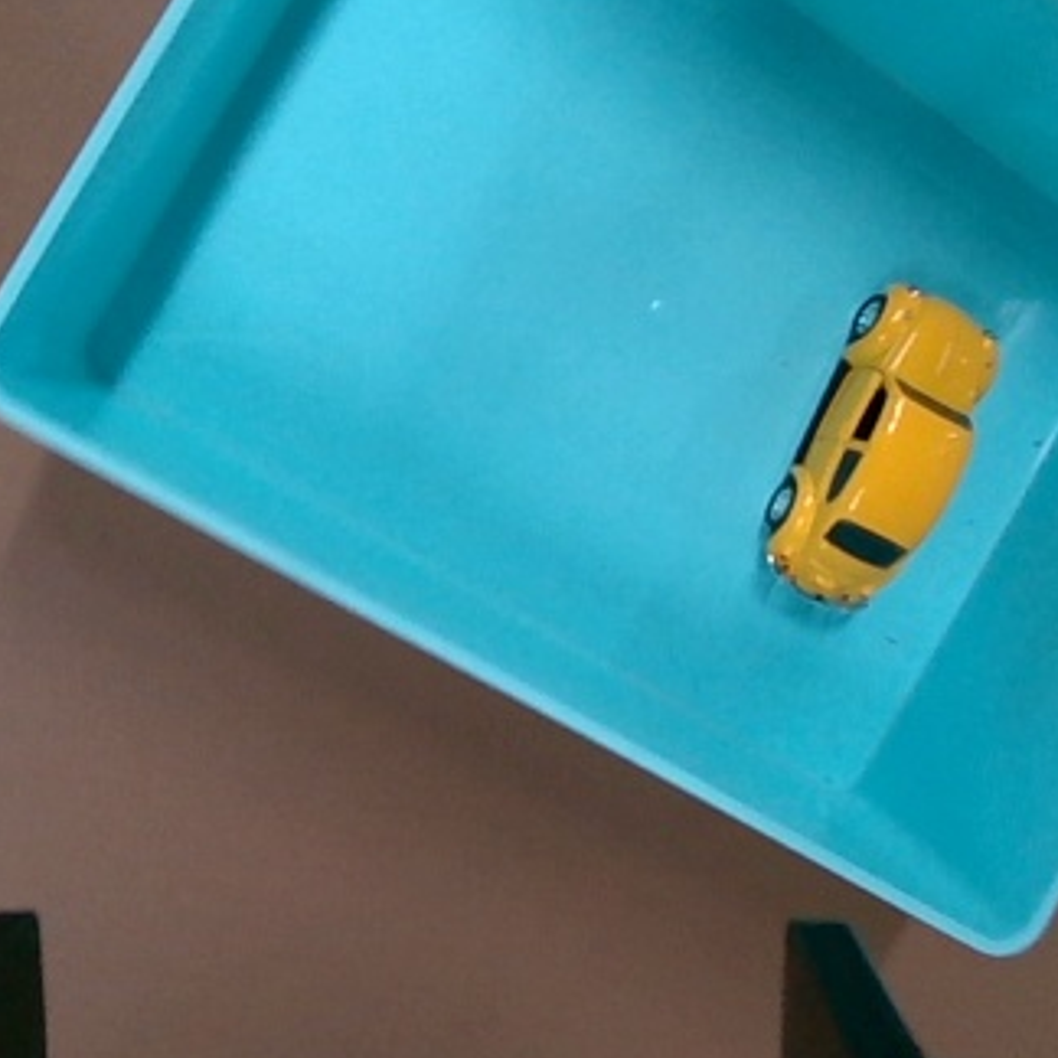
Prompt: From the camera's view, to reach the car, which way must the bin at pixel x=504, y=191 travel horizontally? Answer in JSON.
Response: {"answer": "right"}

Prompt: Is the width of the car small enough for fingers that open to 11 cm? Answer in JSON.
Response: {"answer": true}

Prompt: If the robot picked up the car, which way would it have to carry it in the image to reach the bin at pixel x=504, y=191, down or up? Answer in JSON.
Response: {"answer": "up"}

